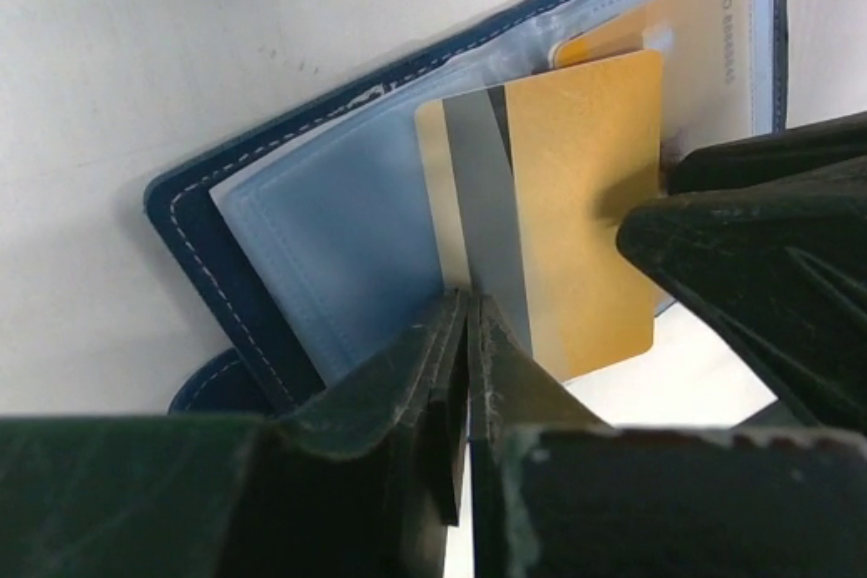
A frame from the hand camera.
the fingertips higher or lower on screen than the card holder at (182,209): lower
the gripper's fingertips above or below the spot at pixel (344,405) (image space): above
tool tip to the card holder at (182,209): 6.4 centimeters
